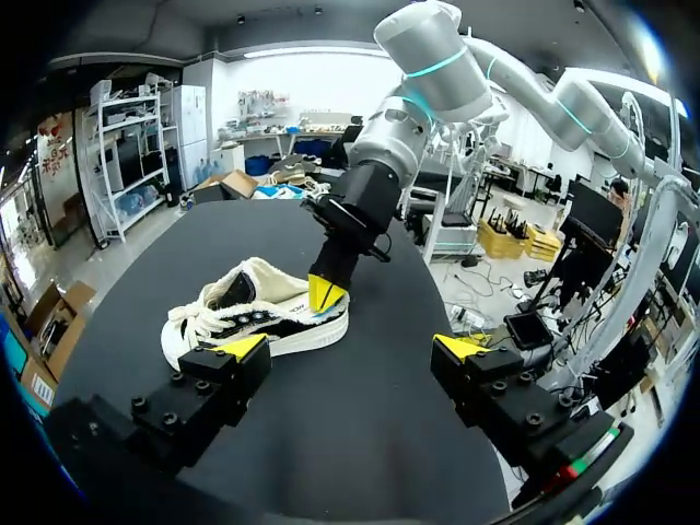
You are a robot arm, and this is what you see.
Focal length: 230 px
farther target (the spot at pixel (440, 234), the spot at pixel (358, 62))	spot at pixel (358, 62)
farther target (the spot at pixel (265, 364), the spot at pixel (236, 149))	spot at pixel (236, 149)
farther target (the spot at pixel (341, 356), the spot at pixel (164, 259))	spot at pixel (164, 259)
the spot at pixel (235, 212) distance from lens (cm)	61.6
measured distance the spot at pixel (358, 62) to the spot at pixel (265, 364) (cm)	503.8
